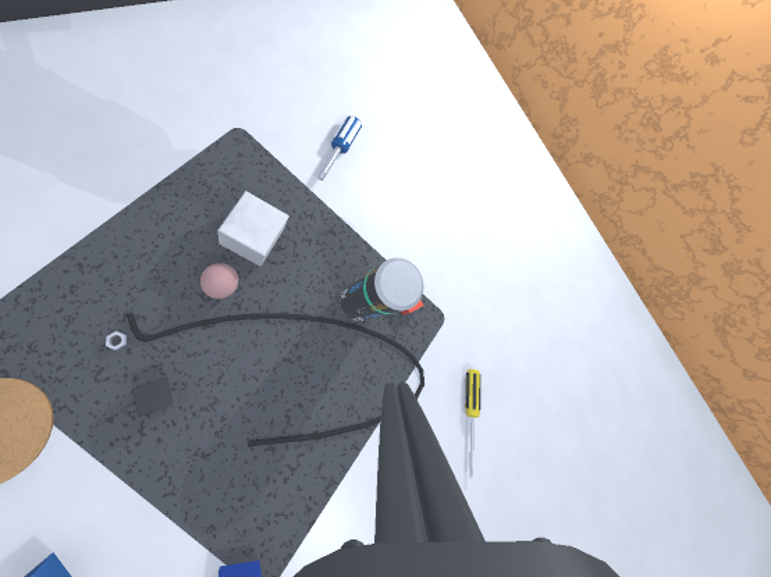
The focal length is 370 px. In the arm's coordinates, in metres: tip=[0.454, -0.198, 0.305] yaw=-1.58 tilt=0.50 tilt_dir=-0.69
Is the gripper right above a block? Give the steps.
Block: pixel (252, 228)
Spot straight below the gripper: (294, 371)
Error right in the image ≈ -0.062 m
Error up in the image ≈ 0.151 m
Image right, in the arm's axes = (cos(yaw), sin(yaw)) = (cos(-1.58), sin(-1.58)) = (-0.009, -1.000)
Image up, in the arm's axes = (-sin(yaw), cos(yaw)) = (1.000, -0.009)
Move = error right × image right + error up × image up = -0.062 × (-0.009, -1.000) + 0.151 × (1.000, -0.009) = (0.152, 0.061) m
Target = tip + move = (0.454, -0.198) + (0.152, 0.061) = (0.606, -0.137) m
Distance to move = √(0.152² + 0.061²) = 0.164 m
Lined up (within 0.02 m)? 0.164 ≥ 0.02, so no
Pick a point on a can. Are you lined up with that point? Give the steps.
Can: pixel (383, 291)
Spot straight below the gripper: (294, 371)
Error right in the image ≈ 0.060 m
Error up in the image ≈ 0.077 m
Image right, in the arm's axes = (cos(yaw), sin(yaw)) = (cos(-1.58), sin(-1.58)) = (-0.009, -1.000)
Image up, in the arm's axes = (-sin(yaw), cos(yaw)) = (1.000, -0.009)
Move = error right × image right + error up × image up = 0.060 × (-0.009, -1.000) + 0.077 × (1.000, -0.009) = (0.076, -0.061) m
Target = tip + move = (0.454, -0.198) + (0.076, -0.061) = (0.530, -0.259) m
Distance to move = √(0.076² + (-0.061)²) = 0.097 m
Lined up (within 0.02 m)? 0.097 ≥ 0.02, so no
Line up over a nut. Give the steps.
Nut: pixel (112, 335)
Spot straight below the gripper: (294, 371)
Error right in the image ≈ -0.187 m
Error up in the image ≈ 0.038 m
Image right, in the arm's axes = (cos(yaw), sin(yaw)) = (cos(-1.58), sin(-1.58)) = (-0.009, -1.000)
Image up, in the arm's axes = (-sin(yaw), cos(yaw)) = (1.000, -0.009)
Move = error right × image right + error up × image up = -0.187 × (-0.009, -1.000) + 0.038 × (1.000, -0.009) = (0.040, 0.187) m
Target = tip + move = (0.454, -0.198) + (0.040, 0.187) = (0.494, -0.011) m
Distance to move = √(0.040² + 0.187²) = 0.191 m
Lined up before the move (within 0.02 m)? 0.191 ≥ 0.02, so no
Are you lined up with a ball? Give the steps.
Ball: pixel (219, 281)
Spot straight below the gripper: (294, 371)
Error right in the image ≈ -0.091 m
Error up in the image ≈ 0.094 m
Image right, in the arm's axes = (cos(yaw), sin(yaw)) = (cos(-1.58), sin(-1.58)) = (-0.009, -1.000)
Image up, in the arm's axes = (-sin(yaw), cos(yaw)) = (1.000, -0.009)
Move = error right × image right + error up × image up = -0.091 × (-0.009, -1.000) + 0.094 × (1.000, -0.009) = (0.095, 0.090) m
Target = tip + move = (0.454, -0.198) + (0.095, 0.090) = (0.549, -0.108) m
Distance to move = √(0.095² + 0.090²) = 0.131 m
Lined up (within 0.02 m)? 0.131 ≥ 0.02, so no
